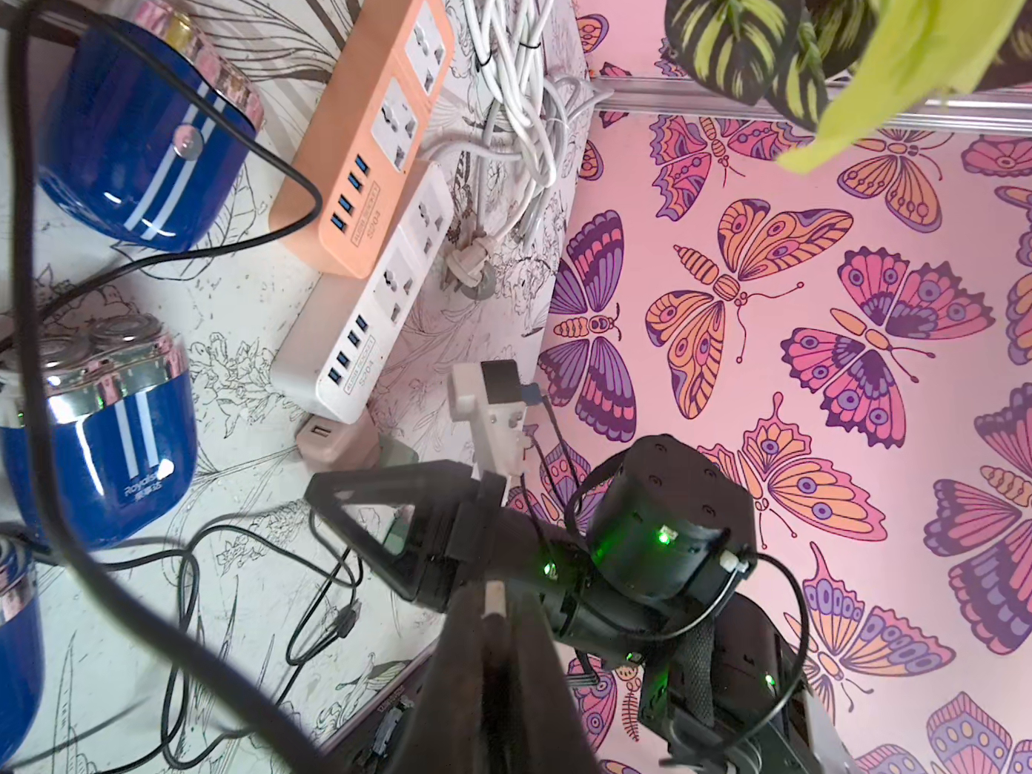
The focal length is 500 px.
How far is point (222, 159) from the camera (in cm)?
18.0
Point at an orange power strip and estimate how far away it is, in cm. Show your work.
Position in the image: (361, 140)
Edges: (319, 103), (421, 140)
Apparent size = √((421 - 319)² + (140 - 103)²) = 109 px
Real size ≈ 5.8 cm
Depth = focal length · real size / apparent size = 500 · 5.8 / 109 = 26.6 cm
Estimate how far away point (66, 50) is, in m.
0.158
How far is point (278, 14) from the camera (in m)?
0.224
